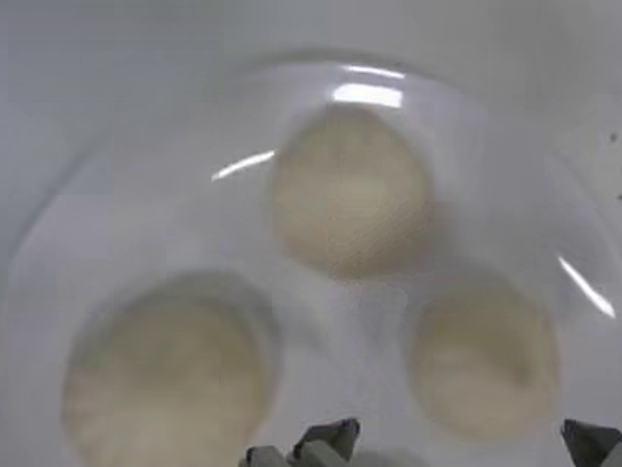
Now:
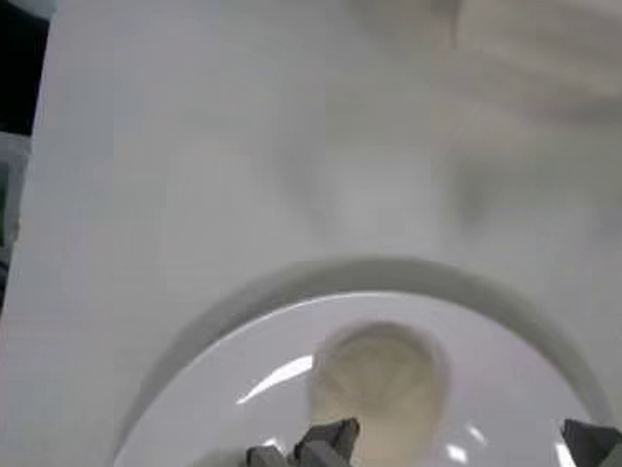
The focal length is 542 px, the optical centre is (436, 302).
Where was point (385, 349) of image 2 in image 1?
[340, 149]
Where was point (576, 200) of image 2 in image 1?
out of view
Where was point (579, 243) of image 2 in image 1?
[550, 39]
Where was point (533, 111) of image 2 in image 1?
out of view
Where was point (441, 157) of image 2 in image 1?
out of view
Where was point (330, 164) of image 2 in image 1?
out of view
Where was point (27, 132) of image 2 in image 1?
out of view
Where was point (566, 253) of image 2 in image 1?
[537, 49]
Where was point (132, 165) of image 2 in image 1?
out of view
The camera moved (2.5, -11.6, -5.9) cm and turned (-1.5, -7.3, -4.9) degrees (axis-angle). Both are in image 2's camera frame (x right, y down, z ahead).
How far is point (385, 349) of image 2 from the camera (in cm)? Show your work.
Same point in image 1: (340, 149)
Lens distortion: small
With the camera's turn undone = (340, 149) rotated by (1.5, 7.3, 4.9) degrees = (423, 131)
Disparity in y = 131 − 349 = -218 px
Pixels from centre = 131 − 302 = -171 px
Depth = (focal length × move down − pixels from centre × move ahead) ÷ disparity = (542 × (-11.6) − (-171) × (-5.9)) ÷ (-218) = (-6287.2 − 1008.9) ÷ (-218) = -7296.1 ÷ (-218) = 33.5 cm
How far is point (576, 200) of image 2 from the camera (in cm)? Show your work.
Same point in image 1: out of view, so can't triangulate
Depth ≈ 36.3 cm
